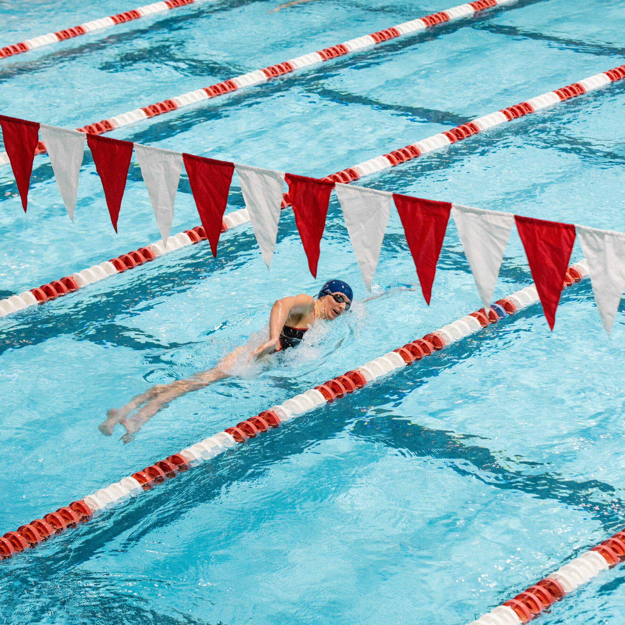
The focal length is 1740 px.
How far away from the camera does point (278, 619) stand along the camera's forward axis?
6.81m

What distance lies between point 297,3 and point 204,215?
46.2 ft

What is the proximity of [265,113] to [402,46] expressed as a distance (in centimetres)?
325

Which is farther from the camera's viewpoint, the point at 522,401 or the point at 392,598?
the point at 522,401

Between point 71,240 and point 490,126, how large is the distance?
4273mm

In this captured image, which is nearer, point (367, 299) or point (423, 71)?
point (367, 299)

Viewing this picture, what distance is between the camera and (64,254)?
12336 mm

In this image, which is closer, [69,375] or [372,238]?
[372,238]

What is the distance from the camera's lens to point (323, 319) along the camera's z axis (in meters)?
9.81

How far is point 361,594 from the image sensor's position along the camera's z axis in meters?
6.99

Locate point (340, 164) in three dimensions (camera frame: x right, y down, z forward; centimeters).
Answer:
(23, -121, 1423)

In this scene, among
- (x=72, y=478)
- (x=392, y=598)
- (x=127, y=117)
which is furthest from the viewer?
(x=127, y=117)

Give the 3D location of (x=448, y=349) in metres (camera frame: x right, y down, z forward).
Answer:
(0.78, 0.21, 9.93)

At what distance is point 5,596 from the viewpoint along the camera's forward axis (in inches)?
275

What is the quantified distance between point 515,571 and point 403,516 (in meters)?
0.81

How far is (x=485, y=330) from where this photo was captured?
33.3 ft

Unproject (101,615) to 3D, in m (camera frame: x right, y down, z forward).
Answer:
(-0.83, 1.19, 6.81)

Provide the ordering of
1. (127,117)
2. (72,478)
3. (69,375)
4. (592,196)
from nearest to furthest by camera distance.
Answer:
1. (72,478)
2. (69,375)
3. (592,196)
4. (127,117)

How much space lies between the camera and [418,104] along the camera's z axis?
16.1m

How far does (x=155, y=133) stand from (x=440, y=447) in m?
7.73

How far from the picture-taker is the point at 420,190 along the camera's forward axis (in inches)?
523

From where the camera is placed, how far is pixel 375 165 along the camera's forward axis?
1401 centimetres

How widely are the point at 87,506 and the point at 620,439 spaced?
257cm
